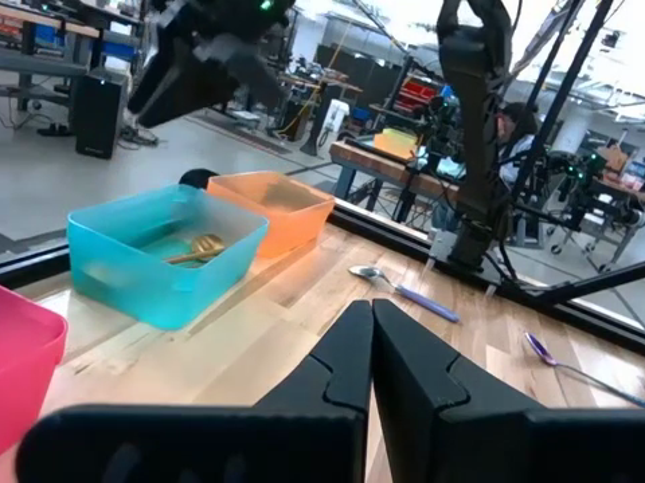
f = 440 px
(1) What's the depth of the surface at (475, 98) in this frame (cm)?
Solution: It's about 54.0 cm away.
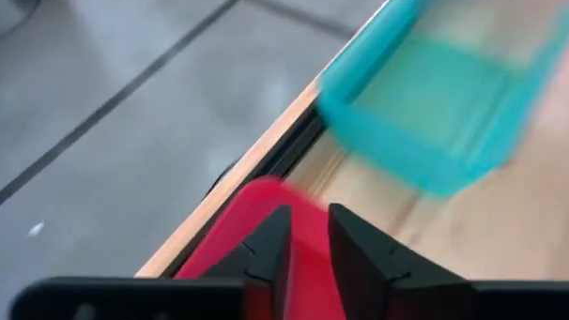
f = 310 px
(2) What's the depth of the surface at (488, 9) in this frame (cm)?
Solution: It's about 32.7 cm away.
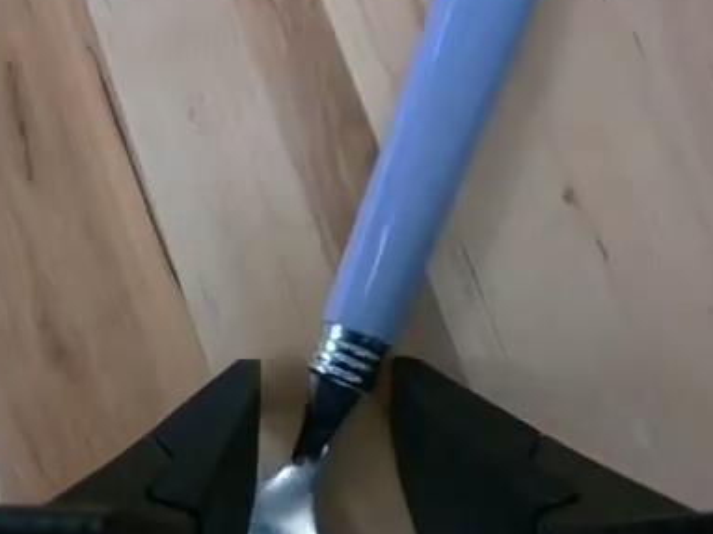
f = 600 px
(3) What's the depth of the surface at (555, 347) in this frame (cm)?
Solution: It's about 10.5 cm away.
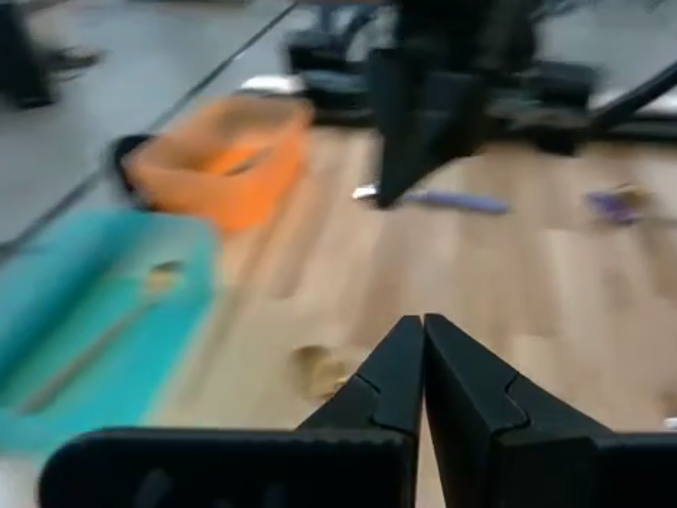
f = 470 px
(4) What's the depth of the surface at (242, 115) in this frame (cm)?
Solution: It's about 60.9 cm away.
